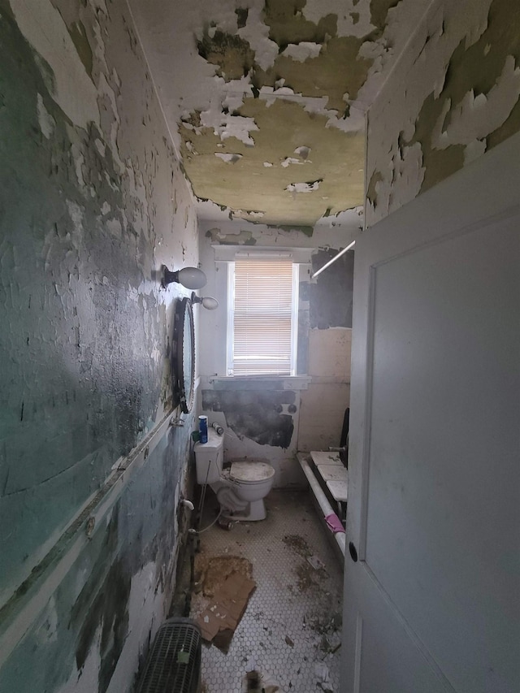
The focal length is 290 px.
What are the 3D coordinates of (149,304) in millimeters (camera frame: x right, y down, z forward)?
(-388, -148, 1014)

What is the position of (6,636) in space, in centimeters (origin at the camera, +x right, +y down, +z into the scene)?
(-33, 38, 38)

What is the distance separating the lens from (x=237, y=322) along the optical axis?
2541mm

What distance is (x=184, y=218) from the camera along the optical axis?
5.56ft

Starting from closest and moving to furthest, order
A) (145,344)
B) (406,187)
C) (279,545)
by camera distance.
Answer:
(406,187) → (145,344) → (279,545)

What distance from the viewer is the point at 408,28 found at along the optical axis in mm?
790

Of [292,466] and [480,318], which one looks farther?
[292,466]

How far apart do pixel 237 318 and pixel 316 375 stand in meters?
0.86

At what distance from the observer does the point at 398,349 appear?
772 millimetres

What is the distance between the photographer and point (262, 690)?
1.17m

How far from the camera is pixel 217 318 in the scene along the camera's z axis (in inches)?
98.4

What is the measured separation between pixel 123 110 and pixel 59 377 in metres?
0.72

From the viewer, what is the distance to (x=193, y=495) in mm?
2156

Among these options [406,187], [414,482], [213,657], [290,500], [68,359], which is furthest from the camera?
[290,500]

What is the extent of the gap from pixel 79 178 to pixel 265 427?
2.27 meters

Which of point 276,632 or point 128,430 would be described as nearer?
point 128,430

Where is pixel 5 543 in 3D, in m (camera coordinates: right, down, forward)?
(-0.34, 0.26, 0.39)

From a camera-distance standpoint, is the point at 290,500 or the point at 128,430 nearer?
the point at 128,430

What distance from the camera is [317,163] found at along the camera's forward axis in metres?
1.50

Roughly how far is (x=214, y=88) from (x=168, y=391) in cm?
118

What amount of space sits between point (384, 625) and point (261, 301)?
212 centimetres

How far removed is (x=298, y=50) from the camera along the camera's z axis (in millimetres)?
875

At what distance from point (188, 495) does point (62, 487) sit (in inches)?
65.1
